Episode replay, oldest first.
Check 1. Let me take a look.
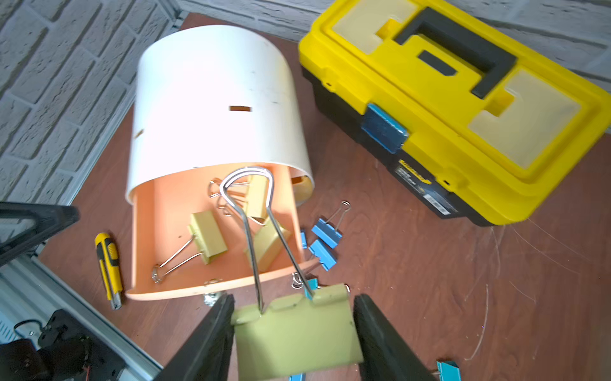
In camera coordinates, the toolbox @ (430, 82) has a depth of two hundred fifty-five millimetres.
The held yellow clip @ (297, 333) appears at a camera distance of eighty millimetres.
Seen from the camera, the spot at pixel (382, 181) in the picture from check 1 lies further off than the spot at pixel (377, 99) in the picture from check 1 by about one hundred forty-three millimetres.
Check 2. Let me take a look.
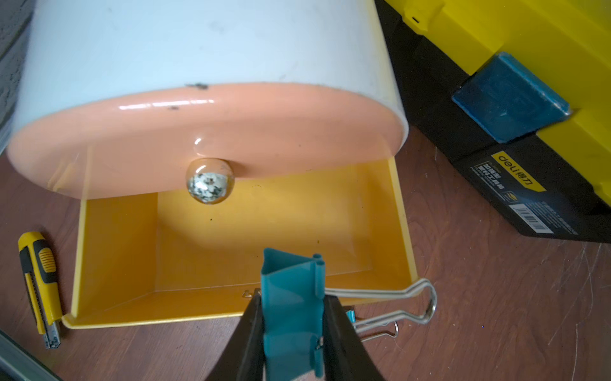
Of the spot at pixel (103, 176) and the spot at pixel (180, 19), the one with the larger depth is the spot at pixel (103, 176).
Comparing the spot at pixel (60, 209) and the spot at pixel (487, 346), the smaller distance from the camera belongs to the spot at pixel (487, 346).
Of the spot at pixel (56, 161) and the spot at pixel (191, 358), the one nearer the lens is the spot at pixel (56, 161).
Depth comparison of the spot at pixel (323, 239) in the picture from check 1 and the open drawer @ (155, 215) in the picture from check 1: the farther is the spot at pixel (323, 239) in the picture from check 1.
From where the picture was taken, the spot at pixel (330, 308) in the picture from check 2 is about eighty-three millimetres away.
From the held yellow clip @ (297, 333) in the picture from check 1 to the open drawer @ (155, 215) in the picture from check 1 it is two hundred sixty millimetres.
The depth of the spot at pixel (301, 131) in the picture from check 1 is two hundred seventy-two millimetres.
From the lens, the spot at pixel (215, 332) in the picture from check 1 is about seventy millimetres away.
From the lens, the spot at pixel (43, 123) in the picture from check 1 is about four hundred seventy-seven millimetres away.
